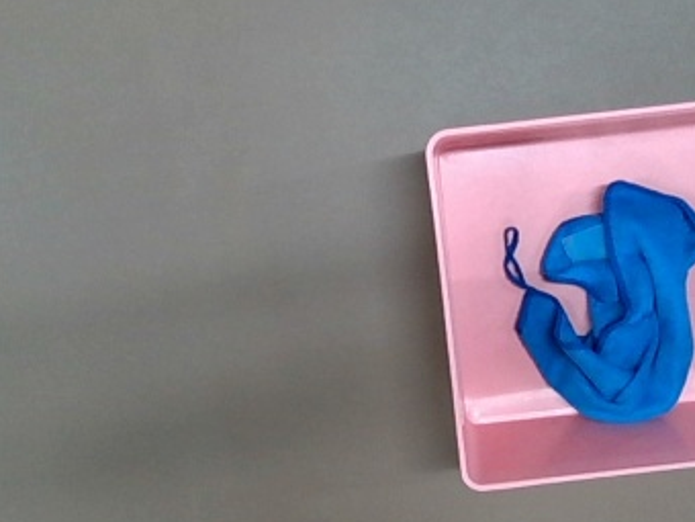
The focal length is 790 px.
Operator: how far away is the blue rag from the camera in this shot
It may not be in the frame, in which case answer "unknown".
Robot: 0.578 m
